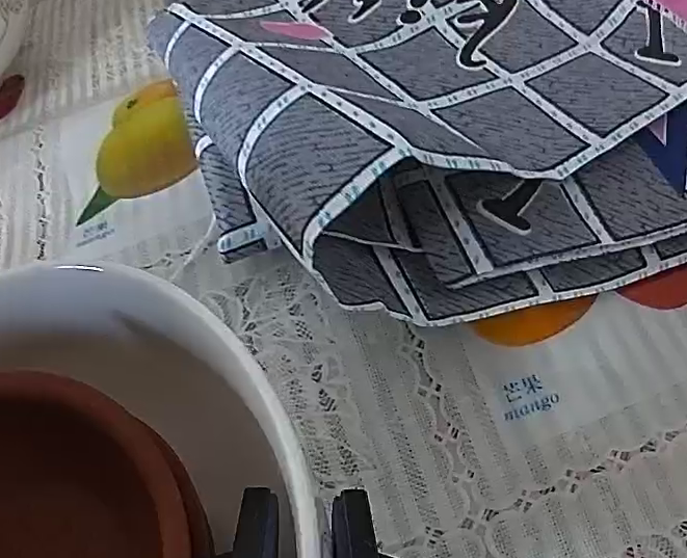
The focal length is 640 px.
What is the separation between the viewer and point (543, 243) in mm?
171

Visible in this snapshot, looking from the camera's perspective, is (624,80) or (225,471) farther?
(624,80)

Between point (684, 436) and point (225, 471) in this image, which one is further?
point (684, 436)

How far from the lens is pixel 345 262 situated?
168 millimetres

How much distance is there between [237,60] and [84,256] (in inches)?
3.94

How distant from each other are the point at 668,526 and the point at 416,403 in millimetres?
78

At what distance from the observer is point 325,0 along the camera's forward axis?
23.3cm

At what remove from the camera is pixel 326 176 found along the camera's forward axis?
0.139m

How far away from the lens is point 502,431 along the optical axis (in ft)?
0.549

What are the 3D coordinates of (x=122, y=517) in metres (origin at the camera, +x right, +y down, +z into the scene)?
(-0.042, 0.045, 0.111)

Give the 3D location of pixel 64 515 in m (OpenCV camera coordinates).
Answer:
(-0.056, 0.047, 0.114)

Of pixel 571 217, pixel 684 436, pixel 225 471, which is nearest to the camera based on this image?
pixel 225 471

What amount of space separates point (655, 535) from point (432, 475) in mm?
63

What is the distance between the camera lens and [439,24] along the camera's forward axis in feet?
0.728

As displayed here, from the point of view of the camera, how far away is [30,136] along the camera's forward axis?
0.931ft

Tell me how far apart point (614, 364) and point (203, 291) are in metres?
0.133

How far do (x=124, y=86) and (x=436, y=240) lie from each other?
202 mm

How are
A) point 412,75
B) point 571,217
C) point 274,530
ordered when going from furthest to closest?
point 412,75
point 571,217
point 274,530

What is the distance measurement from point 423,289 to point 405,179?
0.125 feet

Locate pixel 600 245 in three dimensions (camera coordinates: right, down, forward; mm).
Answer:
(73, -11, 171)

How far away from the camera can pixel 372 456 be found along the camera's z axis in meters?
0.170

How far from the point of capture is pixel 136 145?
0.863 ft

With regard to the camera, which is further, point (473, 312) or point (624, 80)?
point (624, 80)
